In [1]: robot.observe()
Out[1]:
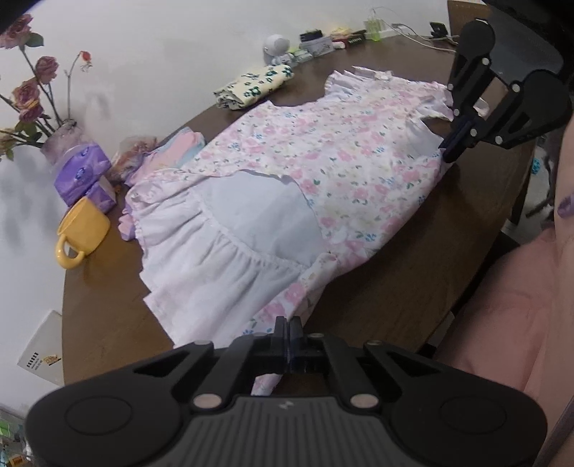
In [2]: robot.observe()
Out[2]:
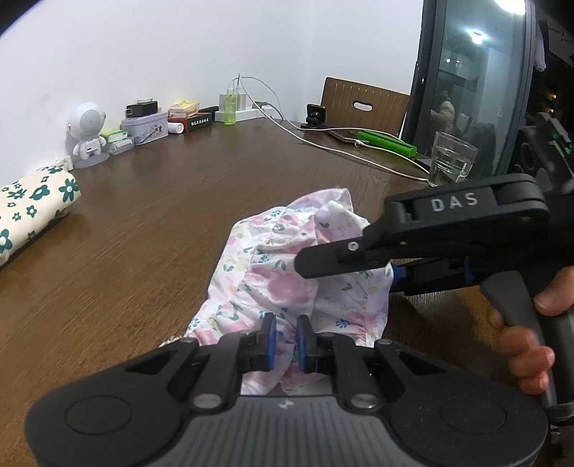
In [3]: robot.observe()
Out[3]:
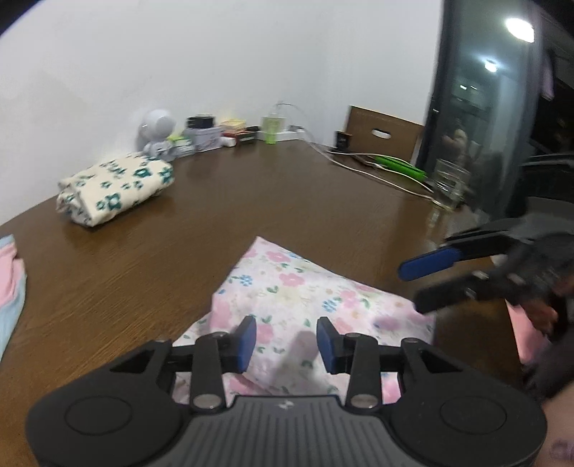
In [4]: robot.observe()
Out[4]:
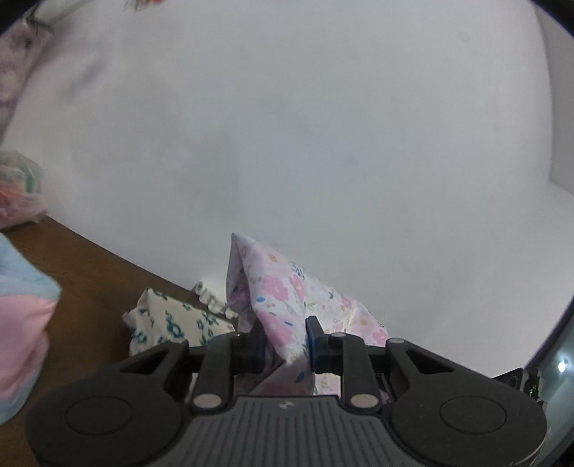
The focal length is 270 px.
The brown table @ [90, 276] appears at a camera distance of 12 inches.
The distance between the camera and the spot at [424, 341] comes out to 55 inches.
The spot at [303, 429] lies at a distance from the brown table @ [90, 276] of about 15 inches.
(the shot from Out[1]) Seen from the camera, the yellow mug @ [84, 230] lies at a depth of 15 inches.
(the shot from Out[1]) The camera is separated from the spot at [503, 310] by 6 inches.
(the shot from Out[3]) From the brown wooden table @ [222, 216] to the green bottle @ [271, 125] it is 24 inches.
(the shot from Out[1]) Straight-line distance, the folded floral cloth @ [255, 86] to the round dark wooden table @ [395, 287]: 22 inches.
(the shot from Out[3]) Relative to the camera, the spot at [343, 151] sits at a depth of 34 inches.
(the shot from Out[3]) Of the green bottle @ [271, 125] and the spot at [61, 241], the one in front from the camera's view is the spot at [61, 241].
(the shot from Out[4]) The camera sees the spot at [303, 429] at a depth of 2 inches.
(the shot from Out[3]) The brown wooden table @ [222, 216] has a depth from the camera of 15 inches.
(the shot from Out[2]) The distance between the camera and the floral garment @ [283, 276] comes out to 6 inches.
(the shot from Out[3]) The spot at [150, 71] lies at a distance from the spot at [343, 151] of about 26 inches.
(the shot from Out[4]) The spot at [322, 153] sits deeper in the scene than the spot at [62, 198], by 6 inches.
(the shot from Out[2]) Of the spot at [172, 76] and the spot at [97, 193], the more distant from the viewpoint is the spot at [172, 76].
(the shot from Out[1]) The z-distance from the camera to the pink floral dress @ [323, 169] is 11 inches.
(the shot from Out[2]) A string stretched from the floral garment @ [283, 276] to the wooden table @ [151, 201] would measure 9 inches.
